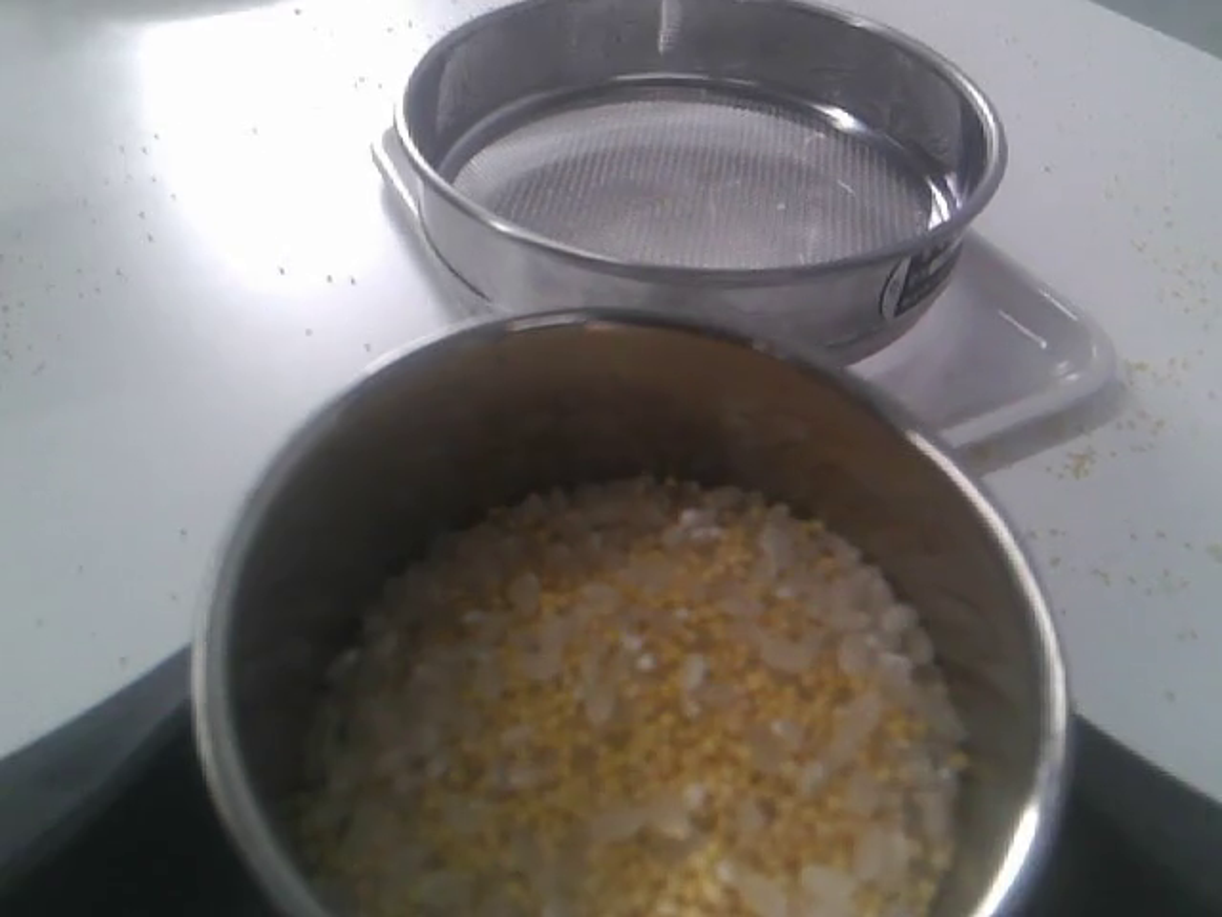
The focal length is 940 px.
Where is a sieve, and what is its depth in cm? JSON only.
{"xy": [774, 161], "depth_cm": 41.0}
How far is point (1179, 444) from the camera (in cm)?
30.6
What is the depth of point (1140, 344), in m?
0.34
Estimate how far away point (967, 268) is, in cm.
36.3
